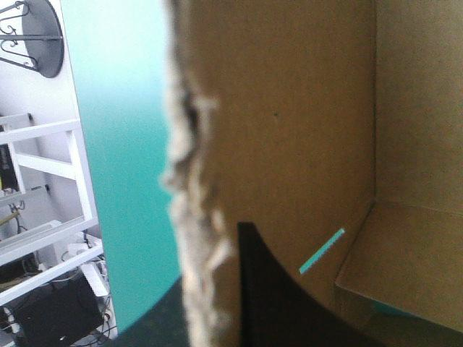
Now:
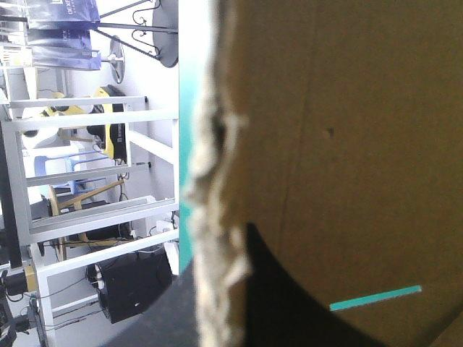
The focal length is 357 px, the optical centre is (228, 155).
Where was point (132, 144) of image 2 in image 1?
[23, 168]
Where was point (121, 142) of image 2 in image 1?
[9, 168]
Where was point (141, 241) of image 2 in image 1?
[54, 269]
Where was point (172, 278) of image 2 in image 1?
[98, 301]
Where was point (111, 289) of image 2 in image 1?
[29, 329]
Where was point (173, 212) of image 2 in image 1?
[85, 232]
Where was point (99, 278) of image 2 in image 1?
[12, 321]
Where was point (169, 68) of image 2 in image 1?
[51, 78]
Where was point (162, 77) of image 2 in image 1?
[44, 90]
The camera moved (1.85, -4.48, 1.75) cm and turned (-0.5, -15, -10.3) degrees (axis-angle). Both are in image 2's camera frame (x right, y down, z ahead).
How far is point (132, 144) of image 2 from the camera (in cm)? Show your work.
Same point in image 1: (23, 168)
Lens distortion: small
Without the rotation = (23, 168) rotated by (0.5, 15, 10.3) degrees = (134, 138)
Shift in y = 138 − 144 = -6 px, too small to triangulate
Estimated depth ≈ 297.4 cm
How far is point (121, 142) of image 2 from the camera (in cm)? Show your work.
Same point in image 1: (9, 168)
Lens distortion: small
Without the rotation = (9, 168) rotated by (0.5, 15, 10.3) degrees = (123, 136)
Shift in y = 136 − 142 = -6 px, too small to triangulate
Estimated depth ≈ 309.8 cm
